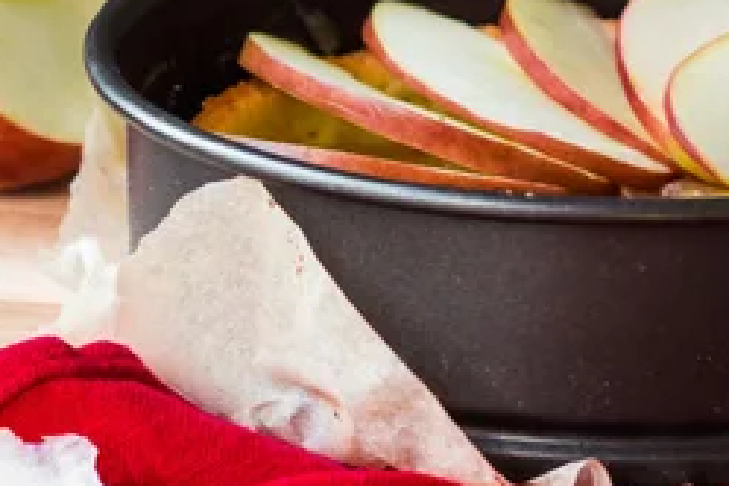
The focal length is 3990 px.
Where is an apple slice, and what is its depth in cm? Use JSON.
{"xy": [405, 118], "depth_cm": 72.4}
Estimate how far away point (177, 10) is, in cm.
75.8
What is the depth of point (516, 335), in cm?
67.3
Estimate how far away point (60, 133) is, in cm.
80.9
